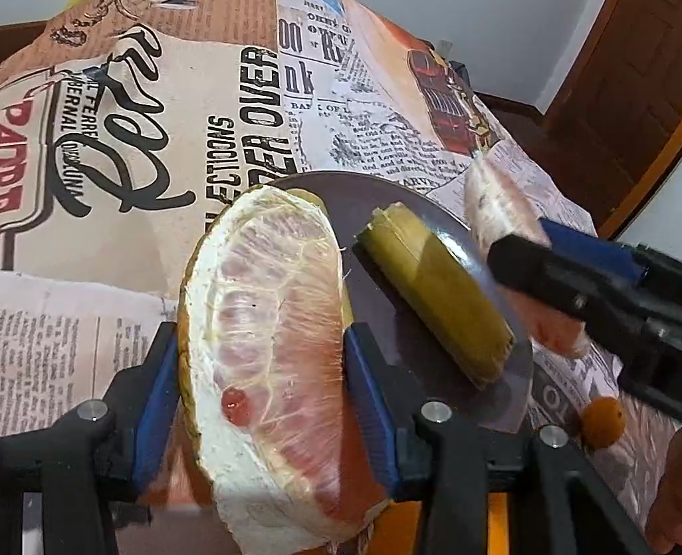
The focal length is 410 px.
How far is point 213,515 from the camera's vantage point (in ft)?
0.446

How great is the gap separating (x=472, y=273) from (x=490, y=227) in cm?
10.6

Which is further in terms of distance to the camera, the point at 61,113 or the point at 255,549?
the point at 61,113

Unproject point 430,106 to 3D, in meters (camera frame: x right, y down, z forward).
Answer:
(0.108, -0.191, 0.433)

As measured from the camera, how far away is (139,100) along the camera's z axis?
0.304m

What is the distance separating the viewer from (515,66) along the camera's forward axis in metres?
1.828

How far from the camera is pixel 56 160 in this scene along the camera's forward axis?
8.14 inches

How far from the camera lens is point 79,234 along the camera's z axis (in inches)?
7.15

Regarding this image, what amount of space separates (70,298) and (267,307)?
10.9 cm

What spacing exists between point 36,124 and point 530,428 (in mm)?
383

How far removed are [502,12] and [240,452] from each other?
2.052 m

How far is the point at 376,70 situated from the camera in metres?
0.463

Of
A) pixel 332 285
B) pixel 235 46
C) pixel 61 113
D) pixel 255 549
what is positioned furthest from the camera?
pixel 235 46

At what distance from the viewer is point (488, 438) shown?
79mm

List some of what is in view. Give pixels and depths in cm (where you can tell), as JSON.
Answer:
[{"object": "peeled pomelo segment", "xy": [266, 353], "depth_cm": 10.4}, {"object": "small orange fruit", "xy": [603, 421]}, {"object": "newspaper-print cloth", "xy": [107, 174], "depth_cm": 22.5}, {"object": "wooden door", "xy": [665, 20]}, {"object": "dark round plate", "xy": [439, 217], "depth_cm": 26.4}]

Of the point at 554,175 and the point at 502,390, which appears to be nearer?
the point at 502,390

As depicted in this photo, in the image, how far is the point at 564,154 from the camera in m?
1.995

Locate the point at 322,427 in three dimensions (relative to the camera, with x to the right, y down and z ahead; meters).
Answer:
(-0.004, 0.039, 0.102)
